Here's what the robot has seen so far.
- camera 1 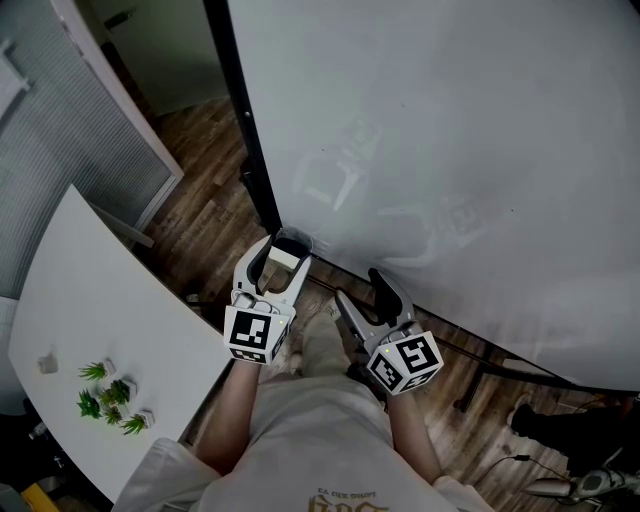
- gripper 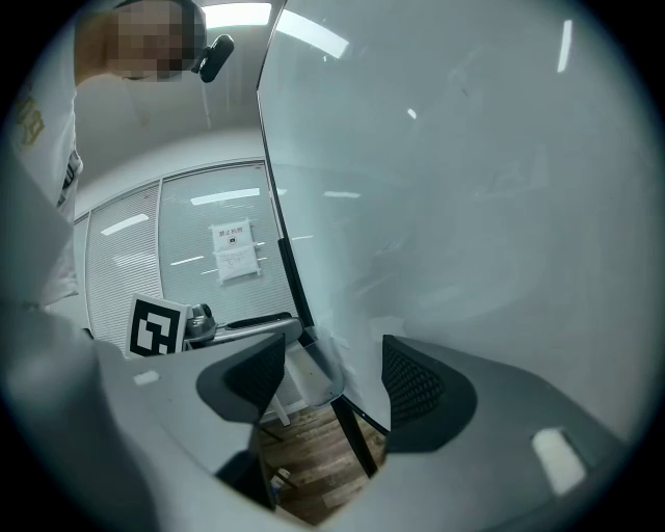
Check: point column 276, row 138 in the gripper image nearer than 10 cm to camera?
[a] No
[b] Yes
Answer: a
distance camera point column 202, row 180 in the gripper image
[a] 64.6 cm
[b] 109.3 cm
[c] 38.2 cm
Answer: b
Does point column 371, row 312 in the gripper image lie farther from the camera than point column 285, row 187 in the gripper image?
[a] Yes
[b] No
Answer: b
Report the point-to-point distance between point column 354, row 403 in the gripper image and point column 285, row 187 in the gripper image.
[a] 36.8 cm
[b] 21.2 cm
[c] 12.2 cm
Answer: a
